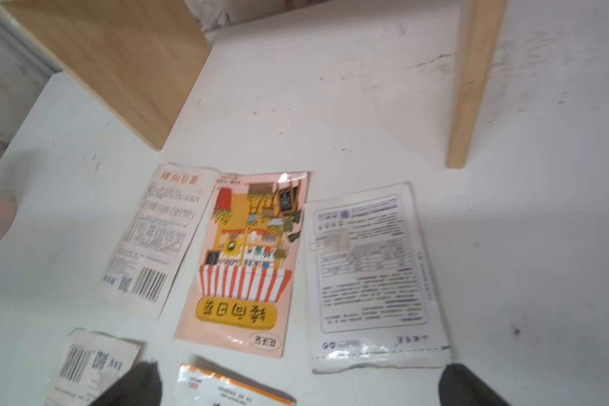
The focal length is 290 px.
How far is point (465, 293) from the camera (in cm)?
23.0
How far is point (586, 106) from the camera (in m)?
0.26
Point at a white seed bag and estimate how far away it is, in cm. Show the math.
Position in the image: (370, 277)
Edge pixels: (307, 281), (431, 274)
Apparent size = √((431 - 307)² + (281 - 274)²) = 124 px
True size ≈ 10.6 cm
Distance = focal length × true size / apparent size = 290 × 10.6 / 124 = 24.8 cm
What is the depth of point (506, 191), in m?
0.25
